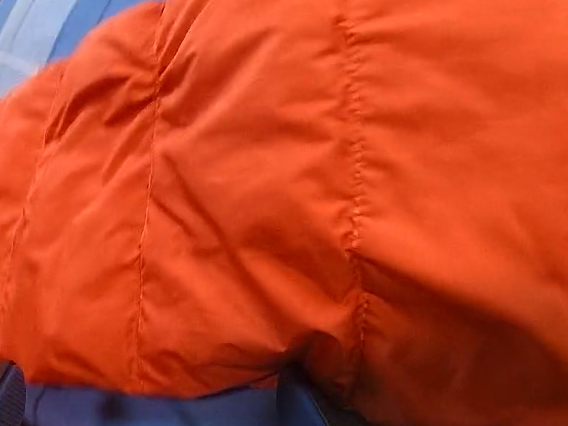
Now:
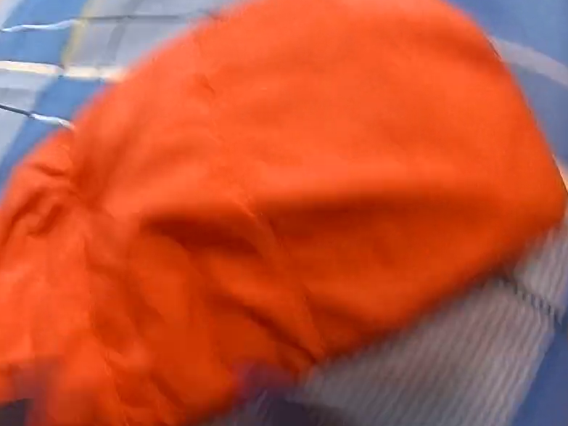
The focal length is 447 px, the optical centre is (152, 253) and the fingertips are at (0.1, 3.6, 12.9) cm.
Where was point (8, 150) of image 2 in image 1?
[77, 0]
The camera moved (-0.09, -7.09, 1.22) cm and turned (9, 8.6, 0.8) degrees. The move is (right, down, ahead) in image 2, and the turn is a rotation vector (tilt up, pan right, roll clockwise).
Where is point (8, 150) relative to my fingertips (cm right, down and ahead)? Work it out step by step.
In image 1: (77, 0)
Lens distortion: too large to triangulate
Depth by eye ≈ 28.6 cm
Right of the camera ≈ -9.7 cm
Down from the camera ≈ -7.0 cm
From the fingertips = (right, down, depth) − fingertips = (-9.7, -7.0, 28.6) − (0.1, 3.6, 12.9) = (-9.8, -10.6, 15.7) cm
Between the fingers? no
